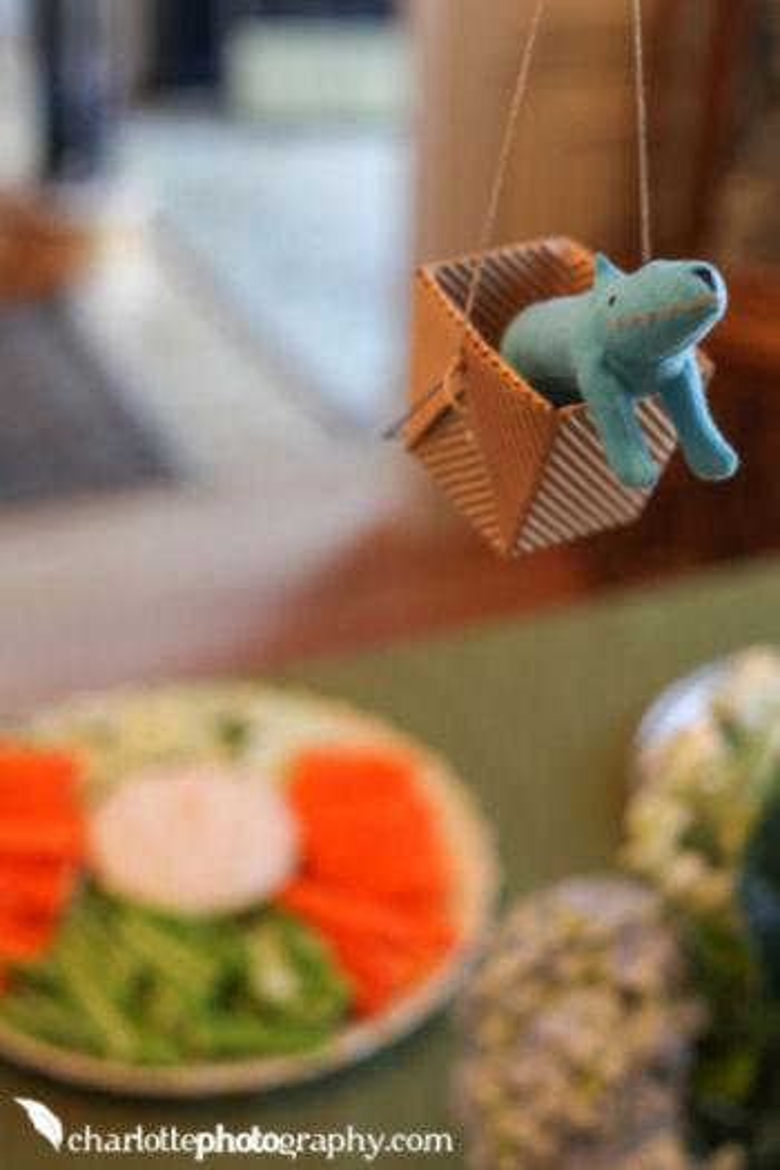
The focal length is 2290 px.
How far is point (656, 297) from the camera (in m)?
0.828
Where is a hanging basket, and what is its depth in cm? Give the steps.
Location: (507, 415)
Edges: (460, 259), (560, 542)
Size in pixels = sqrt((560 - 460)**2 + (542 - 259)**2) = 300 px
True size ~ 12.0 cm
Distance = focal length * true size / size in pixels = 2290 * 12.0 / 300 = 91.6 cm
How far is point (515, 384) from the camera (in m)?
0.884
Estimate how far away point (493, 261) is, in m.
0.960
